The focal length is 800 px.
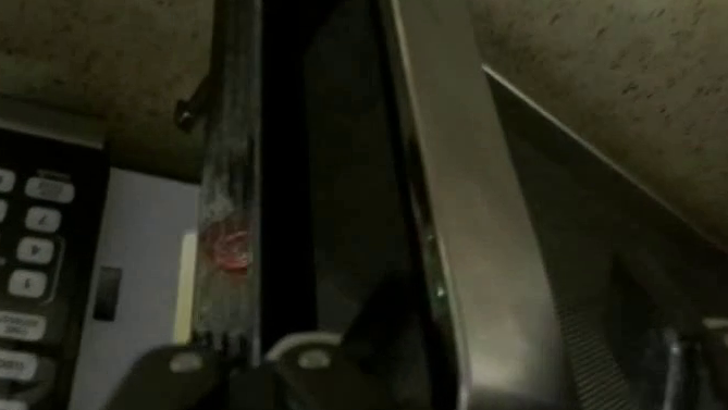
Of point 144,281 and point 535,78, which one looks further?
point 535,78

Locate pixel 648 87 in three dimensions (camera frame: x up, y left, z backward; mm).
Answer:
(58, -141, -397)

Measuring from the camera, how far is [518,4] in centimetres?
35.5

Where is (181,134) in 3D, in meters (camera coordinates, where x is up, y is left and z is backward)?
(0.034, 0.089, -0.390)

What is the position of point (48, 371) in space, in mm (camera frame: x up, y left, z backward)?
(-55, 104, -262)

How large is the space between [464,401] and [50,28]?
280 millimetres

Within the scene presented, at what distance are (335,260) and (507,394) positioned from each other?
53 millimetres

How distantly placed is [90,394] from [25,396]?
0.138ft

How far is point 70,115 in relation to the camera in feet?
1.13

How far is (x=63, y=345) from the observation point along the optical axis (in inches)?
10.65

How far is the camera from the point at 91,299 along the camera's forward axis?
305mm

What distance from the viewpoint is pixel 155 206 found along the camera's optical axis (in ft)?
1.20

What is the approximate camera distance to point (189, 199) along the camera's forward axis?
0.38 meters

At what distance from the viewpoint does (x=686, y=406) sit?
0.424ft

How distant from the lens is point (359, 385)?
11.3 cm

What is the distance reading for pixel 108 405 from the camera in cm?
11.0

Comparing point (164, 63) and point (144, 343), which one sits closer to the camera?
point (144, 343)

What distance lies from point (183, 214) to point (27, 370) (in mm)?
126

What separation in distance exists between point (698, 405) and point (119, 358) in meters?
0.24

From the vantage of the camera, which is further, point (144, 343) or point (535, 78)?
point (535, 78)

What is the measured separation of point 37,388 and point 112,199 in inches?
4.65
